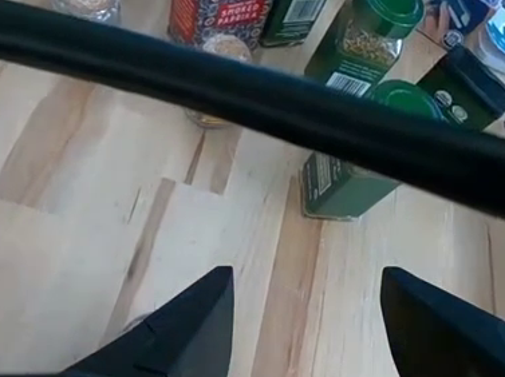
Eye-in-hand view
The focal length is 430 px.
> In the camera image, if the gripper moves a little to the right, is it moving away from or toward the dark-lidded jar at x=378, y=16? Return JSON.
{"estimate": "toward"}
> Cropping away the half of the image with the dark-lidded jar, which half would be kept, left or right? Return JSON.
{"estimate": "left"}
